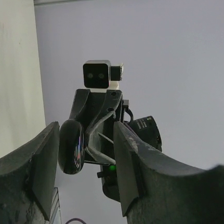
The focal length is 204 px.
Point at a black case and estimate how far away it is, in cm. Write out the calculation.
Position in the image: (71, 146)
Edges: (71, 119), (71, 174)
Apparent size = 174 − 119 = 55 px
Physical size ≈ 4.6 cm
Distance from the camera = focal length × physical size / apparent size = 204 × 4.6 / 55 = 17.1 cm
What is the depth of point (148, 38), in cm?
76.8
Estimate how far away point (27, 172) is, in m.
0.067
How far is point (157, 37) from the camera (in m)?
0.767
